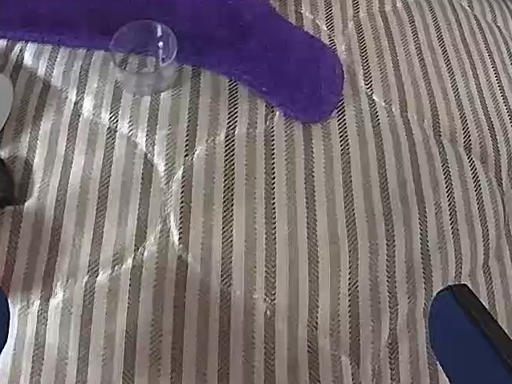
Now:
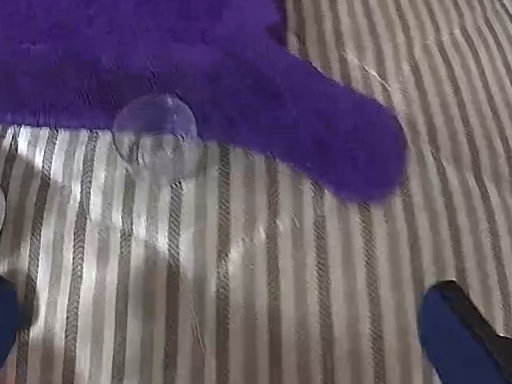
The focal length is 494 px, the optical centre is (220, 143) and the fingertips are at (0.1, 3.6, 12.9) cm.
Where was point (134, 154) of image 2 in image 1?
[123, 69]
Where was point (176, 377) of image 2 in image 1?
[145, 248]
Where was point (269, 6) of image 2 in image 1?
out of view
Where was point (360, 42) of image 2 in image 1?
[314, 2]
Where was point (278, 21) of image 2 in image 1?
out of view
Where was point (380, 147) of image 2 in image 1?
[324, 81]
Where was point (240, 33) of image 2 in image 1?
out of view
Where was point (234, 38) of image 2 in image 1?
out of view
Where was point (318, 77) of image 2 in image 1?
[280, 19]
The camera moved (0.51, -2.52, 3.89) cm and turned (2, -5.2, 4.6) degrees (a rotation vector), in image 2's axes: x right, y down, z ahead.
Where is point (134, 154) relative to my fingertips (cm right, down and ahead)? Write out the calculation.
Same point in image 1: (123, 69)
Lens distortion: small
With the camera's turn undone = (123, 69) rotated by (-2, 5.2, -4.6) degrees = (164, 94)
Disparity in y = 94 - 154 = -60 px
Pixels from centre = 94 - 143 = -49 px
Depth = (focal length * move down - pixels from centre * move ahead) / disparity = (494 * (-2.52) - (-49) * 3.89) / (-60) = (-1244.88 - (-190.61)) / (-60) = -1054.27 / (-60) = 17.6 cm
Right of the camera = (x - centre x) * depth / focal length = (134 - 220) * 17.6 / 494 = -3.1 cm
Down from the camera = (y - centre y) * depth / focal length = (154 - 143) * 17.6 / 494 = 0.4 cm
Offset = (right, down, depth) - fingertips = (-3.1, 0.4, 17.6) - (0.1, 3.6, 12.9) = (-3.2, -3.2, 4.7) cm
Would the fingertips close on that exact spot? no
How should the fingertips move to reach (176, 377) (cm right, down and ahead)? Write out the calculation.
Same point in image 1: (145, 248)
Lens distortion: too large to triangulate
Estimated depth: about 13.5 cm
Right of the camera: about -1.3 cm
Down from the camera: about 7.0 cm
Offset = (right, down, depth) - fingertips = (-1.3, 7.0, 13.5) - (0.1, 3.6, 12.9) = (-1.4, 3.4, 0.6) cm
Would the fingertips close on that exact spot? no
